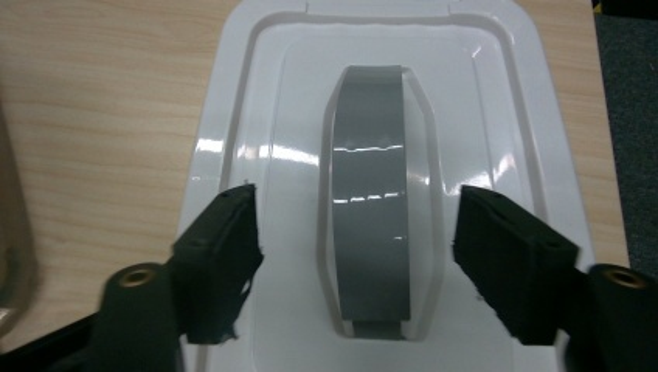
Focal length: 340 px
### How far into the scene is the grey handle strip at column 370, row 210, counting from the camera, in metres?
0.11

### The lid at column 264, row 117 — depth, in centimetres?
17

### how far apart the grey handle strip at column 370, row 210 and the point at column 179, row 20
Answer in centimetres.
17

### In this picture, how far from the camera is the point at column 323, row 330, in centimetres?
13

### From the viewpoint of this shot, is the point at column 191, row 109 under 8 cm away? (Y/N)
N.

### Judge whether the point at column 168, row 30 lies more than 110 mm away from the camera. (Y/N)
Y.

